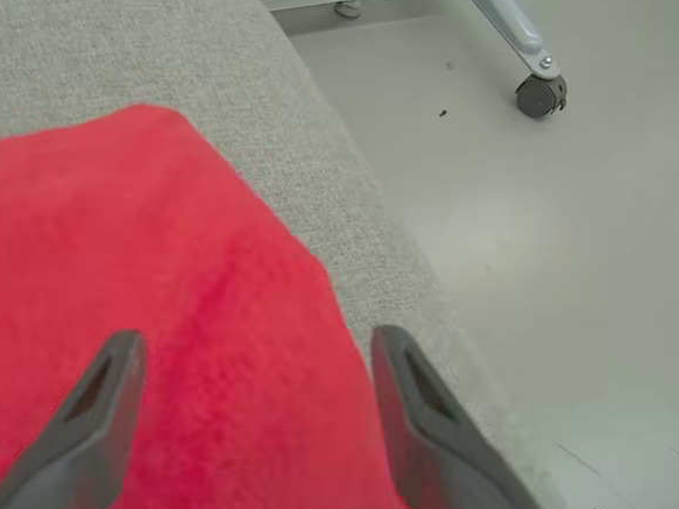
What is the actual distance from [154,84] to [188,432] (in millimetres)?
152

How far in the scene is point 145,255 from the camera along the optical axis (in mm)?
145

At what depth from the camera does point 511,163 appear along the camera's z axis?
769mm

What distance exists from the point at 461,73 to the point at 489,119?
0.273 ft

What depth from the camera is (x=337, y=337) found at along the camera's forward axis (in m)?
0.153

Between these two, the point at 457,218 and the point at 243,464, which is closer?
the point at 243,464

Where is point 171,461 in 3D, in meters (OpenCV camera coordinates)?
(-0.038, 0.047, 0.124)

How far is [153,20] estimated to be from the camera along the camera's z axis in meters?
0.249

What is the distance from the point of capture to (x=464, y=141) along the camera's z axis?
77.4 centimetres

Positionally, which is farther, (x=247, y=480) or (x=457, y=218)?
(x=457, y=218)

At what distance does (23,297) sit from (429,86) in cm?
74.4

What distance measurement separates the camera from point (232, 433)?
0.426 feet

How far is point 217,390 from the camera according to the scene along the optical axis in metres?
0.134

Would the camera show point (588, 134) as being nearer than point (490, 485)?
No

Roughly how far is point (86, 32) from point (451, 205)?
524 mm

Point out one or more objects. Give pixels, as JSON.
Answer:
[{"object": "caster", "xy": [538, 96]}]

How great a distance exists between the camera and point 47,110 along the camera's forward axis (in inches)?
7.97

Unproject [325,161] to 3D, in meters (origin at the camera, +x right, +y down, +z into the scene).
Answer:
(-0.006, -0.036, 0.228)
